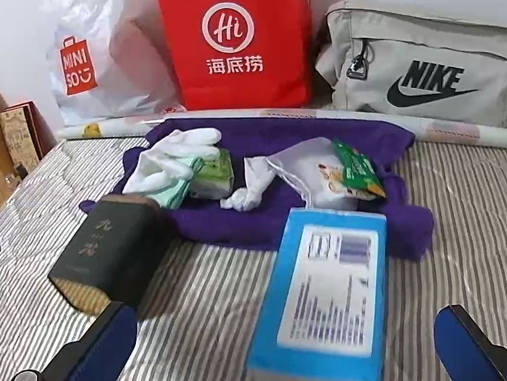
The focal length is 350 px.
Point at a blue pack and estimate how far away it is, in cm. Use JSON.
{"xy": [325, 299], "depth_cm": 24.7}
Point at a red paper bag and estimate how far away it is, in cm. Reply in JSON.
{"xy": [236, 30], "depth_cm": 49.5}
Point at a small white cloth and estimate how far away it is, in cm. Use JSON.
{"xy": [253, 187], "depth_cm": 40.8}
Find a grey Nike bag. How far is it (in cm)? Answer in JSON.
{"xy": [427, 67], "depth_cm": 45.0}
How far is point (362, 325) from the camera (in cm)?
22.8
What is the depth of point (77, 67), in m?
0.50
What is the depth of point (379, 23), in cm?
45.4
